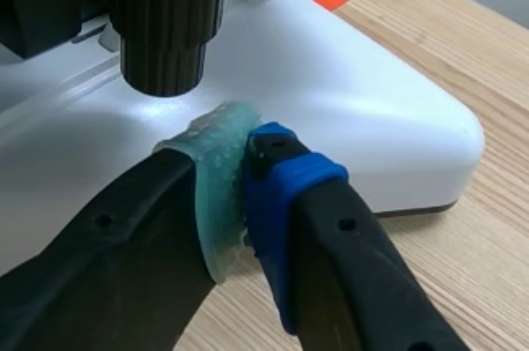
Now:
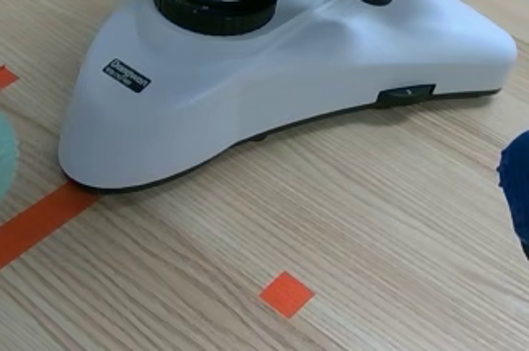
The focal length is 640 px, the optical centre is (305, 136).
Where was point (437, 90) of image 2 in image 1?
hidden
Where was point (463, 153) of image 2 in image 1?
hidden
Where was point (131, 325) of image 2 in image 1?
out of view
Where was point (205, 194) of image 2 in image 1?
out of view
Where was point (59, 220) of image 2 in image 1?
out of view
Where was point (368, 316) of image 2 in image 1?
out of view
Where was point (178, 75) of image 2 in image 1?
out of view
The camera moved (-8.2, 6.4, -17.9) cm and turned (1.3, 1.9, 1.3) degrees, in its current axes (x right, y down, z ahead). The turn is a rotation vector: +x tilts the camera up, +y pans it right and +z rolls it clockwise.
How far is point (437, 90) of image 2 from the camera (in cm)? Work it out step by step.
Match in image 1: hidden, so can't triangulate
Depth by eye: about 41.4 cm
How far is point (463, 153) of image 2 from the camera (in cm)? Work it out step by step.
Match in image 1: hidden, so can't triangulate
Depth by eye: about 40.1 cm
